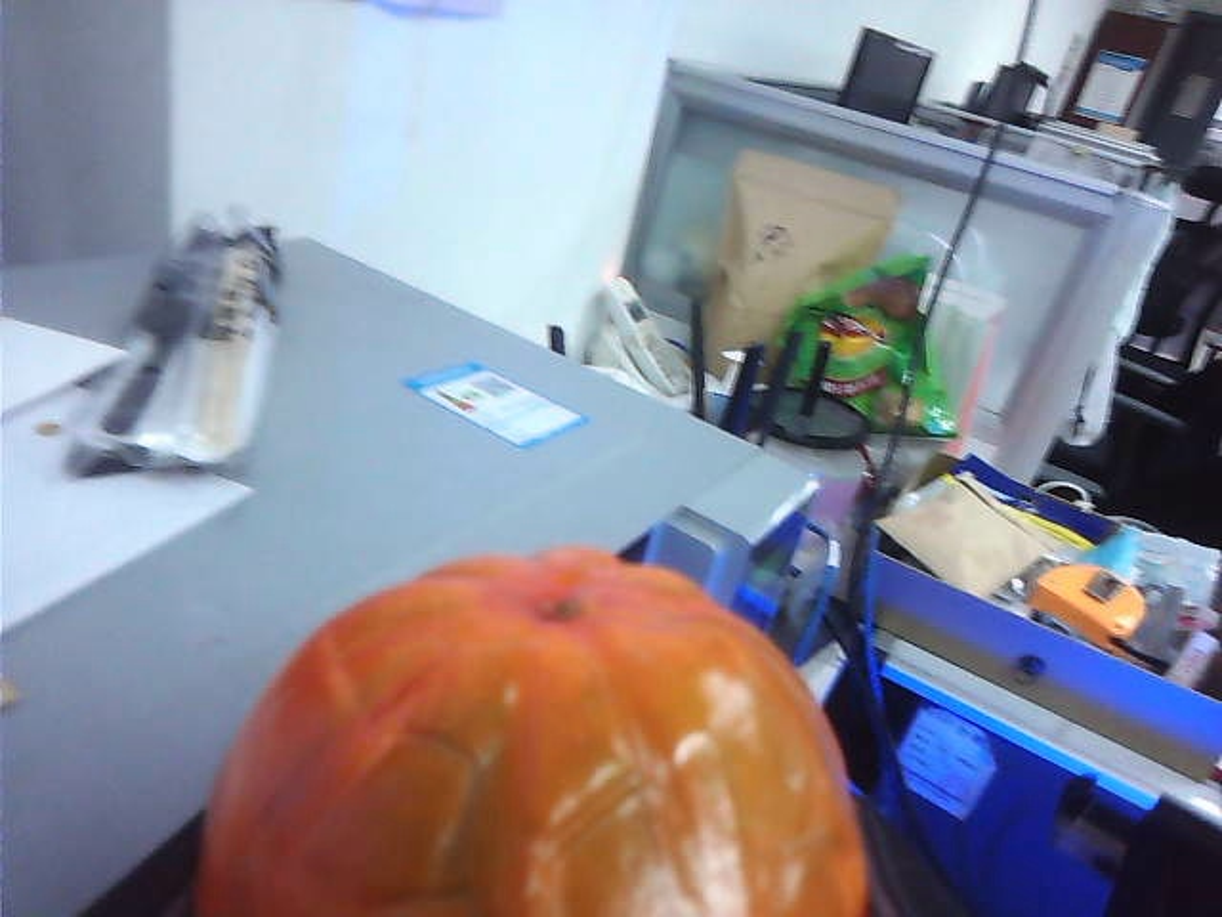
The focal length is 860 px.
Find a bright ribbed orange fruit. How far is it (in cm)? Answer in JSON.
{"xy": [558, 736], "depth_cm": 7.1}
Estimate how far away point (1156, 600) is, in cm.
72.9
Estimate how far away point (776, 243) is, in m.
1.025
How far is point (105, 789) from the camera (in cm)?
16.5
